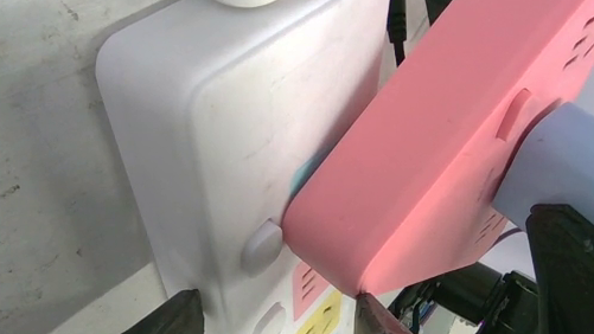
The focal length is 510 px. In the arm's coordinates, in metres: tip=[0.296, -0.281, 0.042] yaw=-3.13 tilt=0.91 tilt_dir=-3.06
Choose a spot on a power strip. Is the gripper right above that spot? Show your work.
Power strip: pixel (219, 129)
Where the gripper would land: (253, 286)
Error right in the picture ≈ -0.006 m
Error up in the picture ≈ 0.059 m
Picture right, in the arm's axes = (cos(yaw), sin(yaw)) = (cos(-3.13), sin(-3.13)) = (-1.000, -0.012)
Picture up, in the arm's axes = (-sin(yaw), cos(yaw)) = (0.012, -1.000)
Move = error right × picture right + error up × picture up = -0.006 × (-1.000, -0.012) + 0.059 × (0.012, -1.000) = (0.007, -0.059) m
Target = tip + move = (0.296, -0.281) + (0.007, -0.059) = (0.303, -0.340) m
Length of the move = √(0.007² + (-0.059)²) = 0.059 m
Lined up (within 0.02 m)? 0.059 ≥ 0.02, so no
